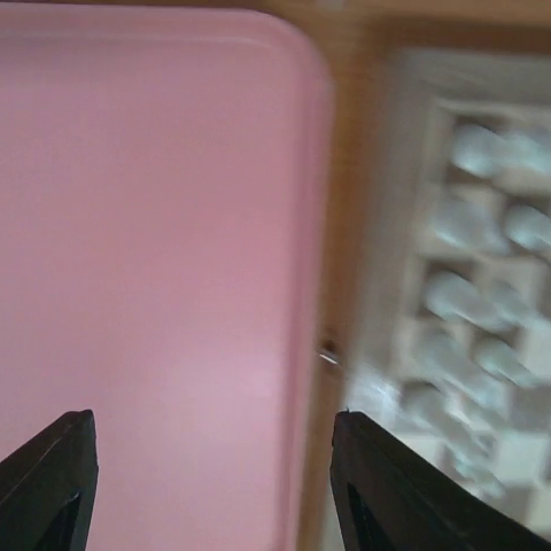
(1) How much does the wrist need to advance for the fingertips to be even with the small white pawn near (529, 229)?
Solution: 11.9 cm.
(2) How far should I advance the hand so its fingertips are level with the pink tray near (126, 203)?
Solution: 12.6 cm.
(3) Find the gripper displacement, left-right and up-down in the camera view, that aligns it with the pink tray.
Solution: Left by 4.0 cm, then up by 1.7 cm.
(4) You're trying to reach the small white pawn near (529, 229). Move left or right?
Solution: Right.
